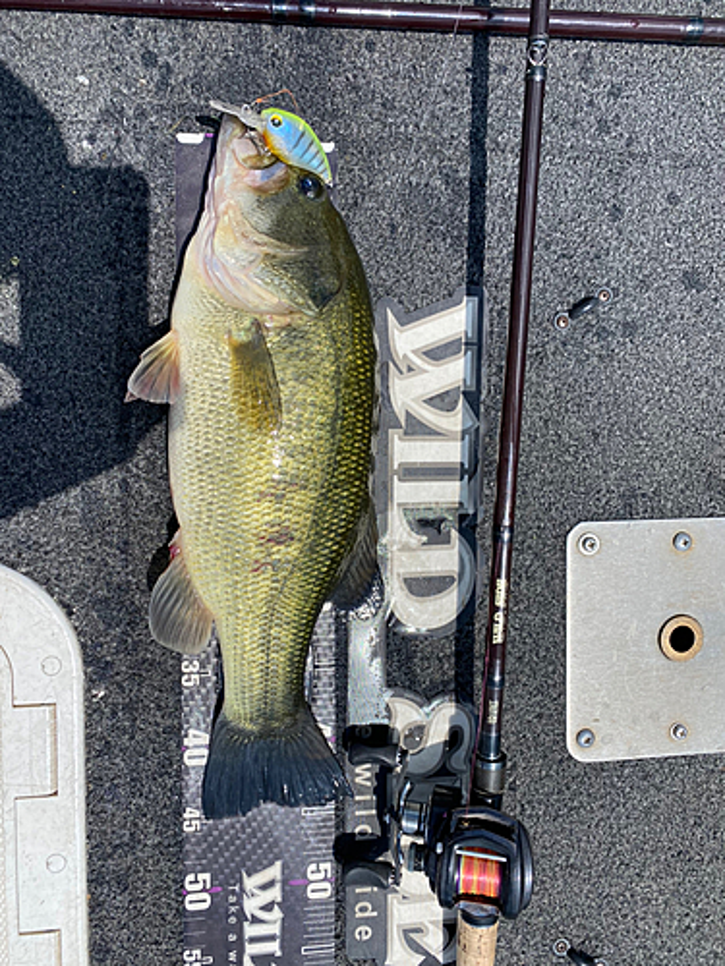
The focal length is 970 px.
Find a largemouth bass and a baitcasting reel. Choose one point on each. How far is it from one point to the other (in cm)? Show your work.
Largemouth bass: at (263, 458), depth ≈ 59.2 cm
Baitcasting reel: at (435, 835), depth ≈ 65.9 cm
Offset across the image ≈ 27.7 cm
Depth offset = 65.9 - 59.2 = 6.7 cm
Distance = √(offset across the image² + depth offset²) = √(27.7² + 6.7²) = 28.5 cm
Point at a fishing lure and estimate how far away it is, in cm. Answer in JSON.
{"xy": [285, 138], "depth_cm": 60.5}
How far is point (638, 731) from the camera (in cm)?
76.0
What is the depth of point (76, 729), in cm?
70.6
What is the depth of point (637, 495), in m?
0.759
